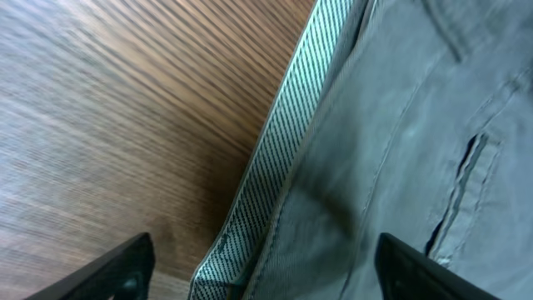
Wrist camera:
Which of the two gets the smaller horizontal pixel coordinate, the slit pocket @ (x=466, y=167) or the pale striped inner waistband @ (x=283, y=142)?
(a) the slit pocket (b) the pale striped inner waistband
(b) the pale striped inner waistband
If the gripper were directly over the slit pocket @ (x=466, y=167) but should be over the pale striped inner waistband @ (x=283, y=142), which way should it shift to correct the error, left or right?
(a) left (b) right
(a) left
